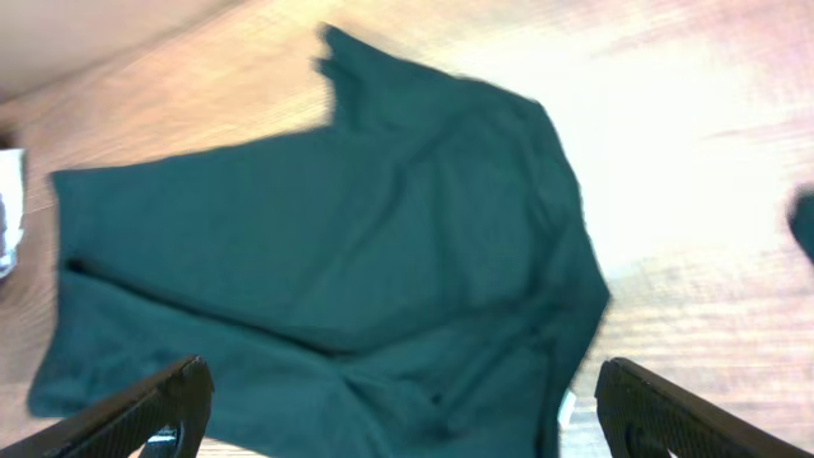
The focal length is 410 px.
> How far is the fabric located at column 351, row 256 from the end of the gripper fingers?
Roughly 285 millimetres.
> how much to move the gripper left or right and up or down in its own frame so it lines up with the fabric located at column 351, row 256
Left: 49 millimetres and down: 109 millimetres.
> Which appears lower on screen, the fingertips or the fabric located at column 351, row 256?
The fingertips.
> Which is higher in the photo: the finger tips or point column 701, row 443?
The finger tips.
